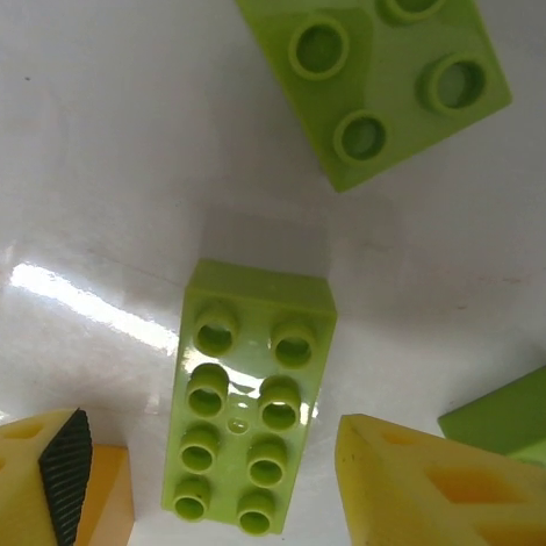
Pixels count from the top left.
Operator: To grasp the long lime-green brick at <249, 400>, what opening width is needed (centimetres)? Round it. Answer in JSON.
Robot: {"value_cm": 3}
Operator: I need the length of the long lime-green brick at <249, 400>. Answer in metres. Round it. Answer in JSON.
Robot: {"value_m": 0.07}
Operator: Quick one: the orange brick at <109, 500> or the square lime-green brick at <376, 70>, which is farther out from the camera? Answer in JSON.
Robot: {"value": "orange brick"}
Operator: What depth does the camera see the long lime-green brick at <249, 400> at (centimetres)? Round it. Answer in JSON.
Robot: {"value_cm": 10}
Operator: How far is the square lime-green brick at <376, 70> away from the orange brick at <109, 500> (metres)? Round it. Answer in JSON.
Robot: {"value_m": 0.12}
